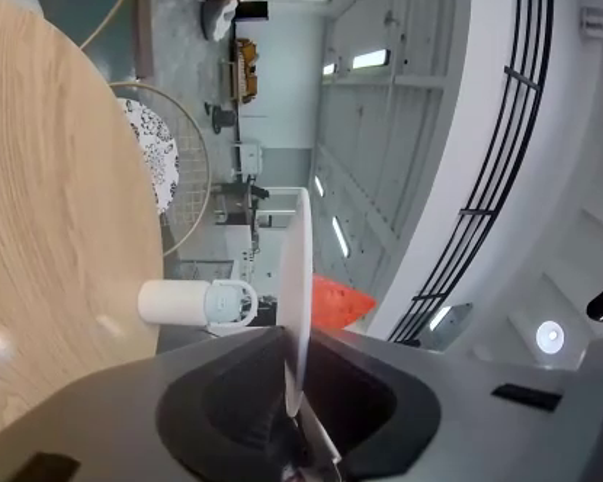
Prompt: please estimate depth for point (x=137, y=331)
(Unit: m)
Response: 0.32 metres.

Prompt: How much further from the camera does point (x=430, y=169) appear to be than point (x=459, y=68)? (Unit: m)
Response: 0.55 metres.

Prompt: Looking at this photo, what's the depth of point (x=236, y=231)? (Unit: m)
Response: 4.56 metres.

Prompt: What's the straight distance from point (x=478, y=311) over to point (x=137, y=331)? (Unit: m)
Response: 5.10 metres.

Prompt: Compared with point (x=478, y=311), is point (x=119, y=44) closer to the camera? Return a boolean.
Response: True

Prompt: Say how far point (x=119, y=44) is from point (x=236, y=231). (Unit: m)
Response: 3.88 metres.

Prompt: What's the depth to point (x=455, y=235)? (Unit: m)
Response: 2.33 metres.

